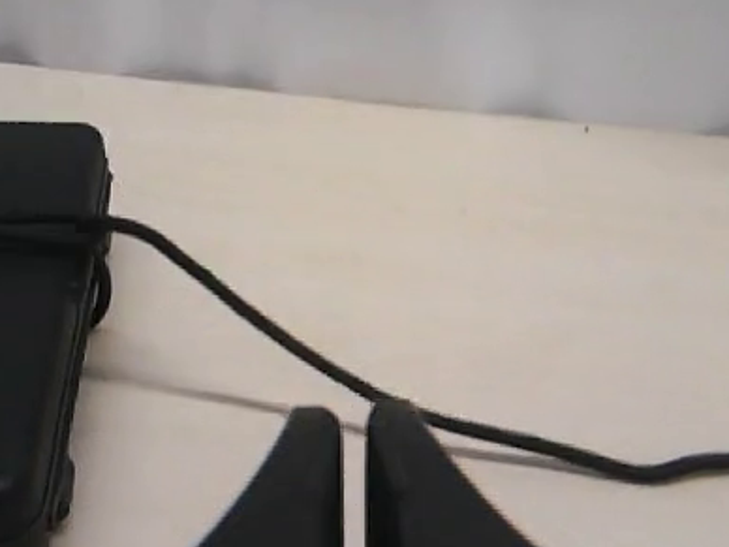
**Question:** Please tell me the depth of pixel (x=468, y=489) as seen from the camera. I need it in cm. Roughly is fine.
**Answer:** ~9 centimetres.

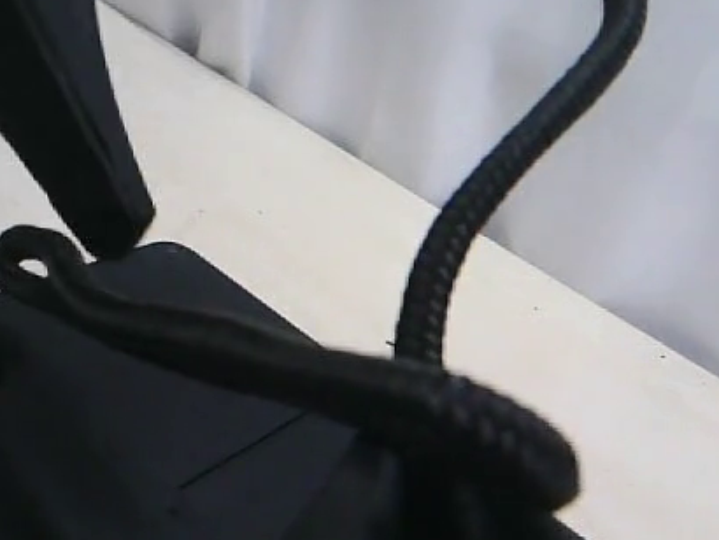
**Question:** Please tell me the depth of pixel (x=395, y=311) as seen from the camera. I need it in cm. Roughly is fine.
**Answer:** ~45 centimetres.

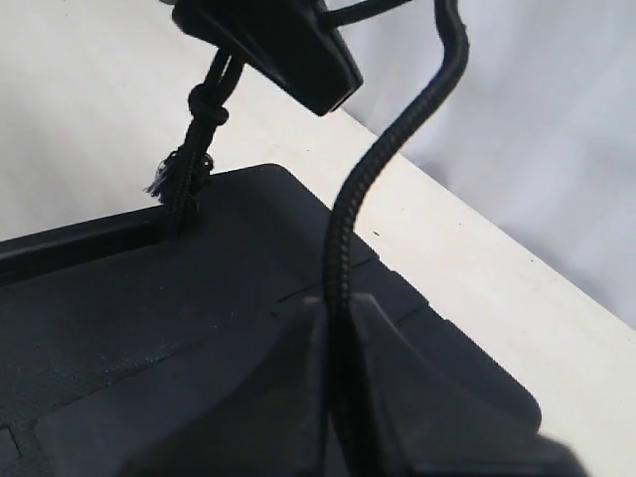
**Question:** Please tell me the depth of the frayed knot @ (x=180, y=172) as seen from the camera. I need it in cm. Roughly is fine.
**Answer:** ~24 centimetres.

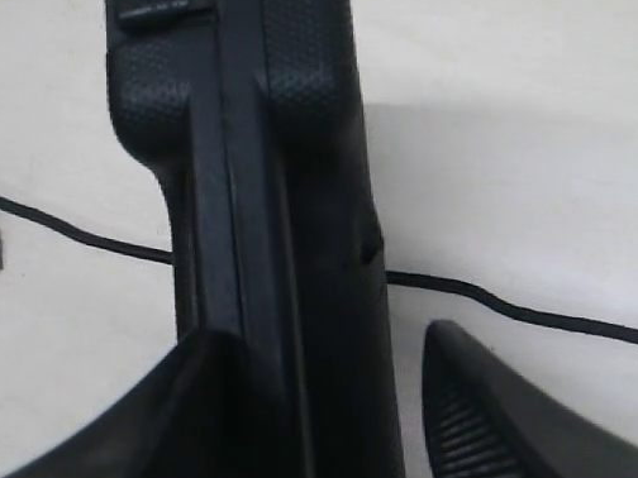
**Question:** Please tell me the depth of the case @ (x=261, y=139) as seen from the camera. I need it in cm. Roughly is fine.
**Answer:** ~11 centimetres.

